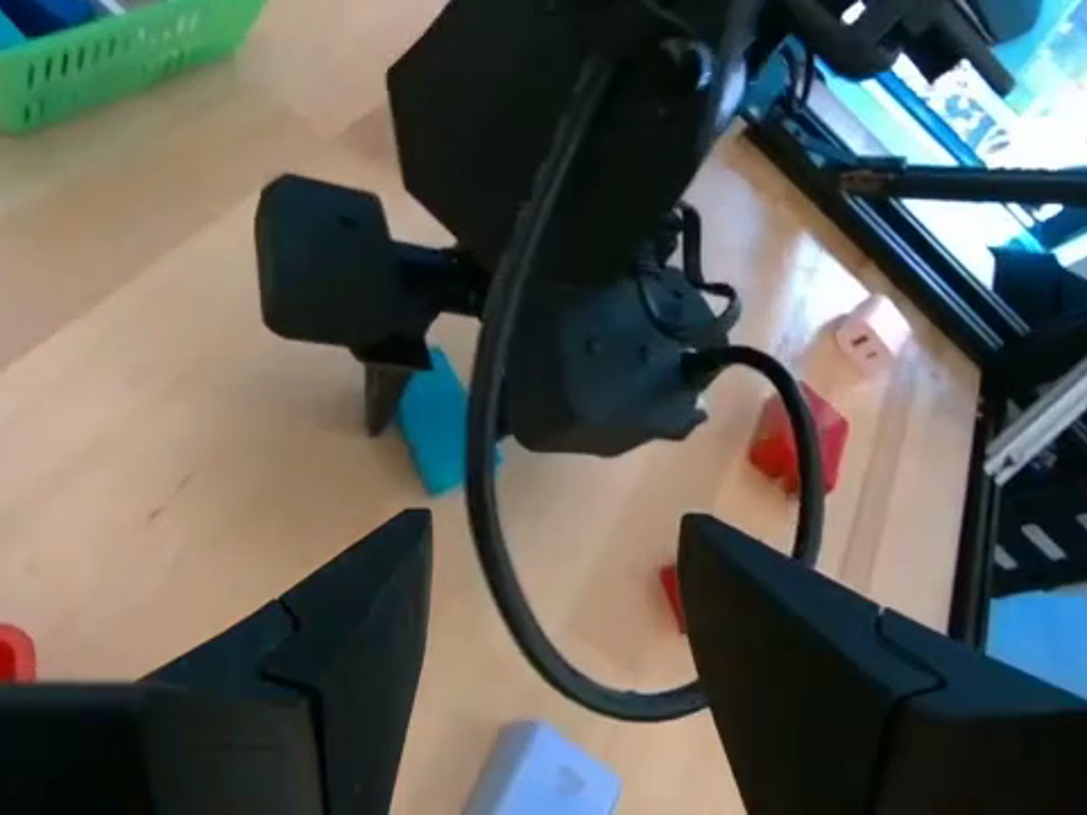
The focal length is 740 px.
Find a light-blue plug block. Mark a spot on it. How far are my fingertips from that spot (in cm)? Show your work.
Where the fingertips would meet: pixel (552, 543), depth ~ 11.0 cm
Light-blue plug block: pixel (546, 779), depth ~ 26.8 cm
Ahead = object depth - fingertip depth = 26.8 - 11.0 = 15.8 cm
Right of the fingertips ~ 1.3 cm
Down from the fingertips ~ 11.5 cm
Straight-line distance = sqrt(ahead**2 + right**2 + down**2) = sqrt(15.8**2 + 1.3**2 + 11.5**2) = 19.6 cm
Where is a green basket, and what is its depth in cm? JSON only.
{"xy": [78, 69], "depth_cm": 28.8}
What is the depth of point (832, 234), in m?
0.588
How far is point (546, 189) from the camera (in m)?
0.148
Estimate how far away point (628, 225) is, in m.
0.150
